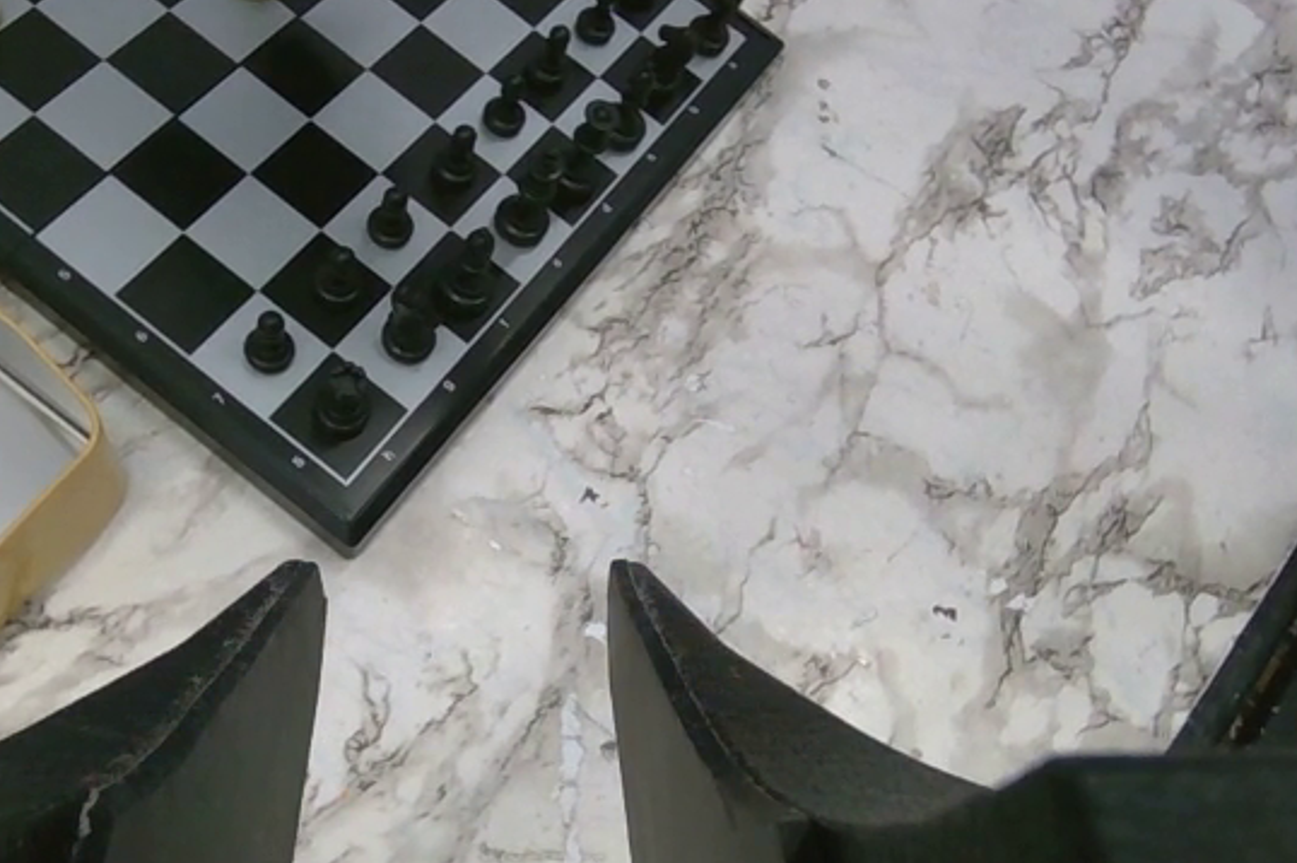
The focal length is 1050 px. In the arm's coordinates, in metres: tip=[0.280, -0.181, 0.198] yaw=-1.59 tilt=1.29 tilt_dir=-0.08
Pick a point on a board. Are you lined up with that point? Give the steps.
Board: at (153, 145)
Where the gripper would land if lowered vertically: (363, 756)
Gap right in the picture ≈ -0.083 m
Gap up in the picture ≈ 0.192 m
Picture right, in the arm's axes = (cos(yaw), sin(yaw)) = (cos(-1.59), sin(-1.59)) = (-0.019, -1.000)
Picture up, in the arm's axes = (-sin(yaw), cos(yaw)) = (1.000, -0.019)
Move = gap right * picture right + gap up * picture up = -0.083 * (-0.019, -1.000) + 0.192 * (1.000, -0.019) = (0.194, 0.079) m
New position = tip + move = (0.280, -0.181) + (0.194, 0.079) = (0.474, -0.102) m
Length of the move = sqrt(0.194^2 + 0.079^2) = 0.209 m
Lined up (within 0.02 m)? 0.209 >= 0.02, so no
